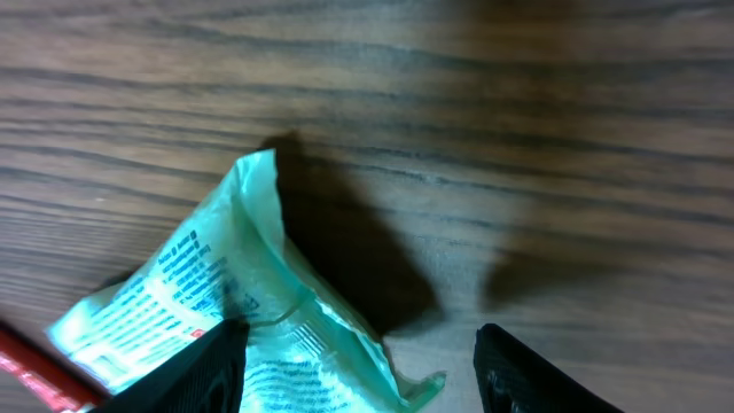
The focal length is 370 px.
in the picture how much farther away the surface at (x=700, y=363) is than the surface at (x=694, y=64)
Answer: How much farther the surface at (x=700, y=363) is than the surface at (x=694, y=64) from the camera: 3.4 centimetres.
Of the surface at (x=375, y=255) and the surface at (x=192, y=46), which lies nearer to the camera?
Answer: When the surface at (x=375, y=255) and the surface at (x=192, y=46) are compared by distance to the camera, the closer is the surface at (x=192, y=46).
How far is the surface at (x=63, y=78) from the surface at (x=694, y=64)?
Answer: The actual distance between the surface at (x=63, y=78) and the surface at (x=694, y=64) is close to 13.0 centimetres.
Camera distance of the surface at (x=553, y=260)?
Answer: The surface at (x=553, y=260) sits 8.8 centimetres from the camera.
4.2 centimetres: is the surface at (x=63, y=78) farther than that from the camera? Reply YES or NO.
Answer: YES
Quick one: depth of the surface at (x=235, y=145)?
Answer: Judging by eye, the surface at (x=235, y=145) is 8.9 centimetres from the camera.
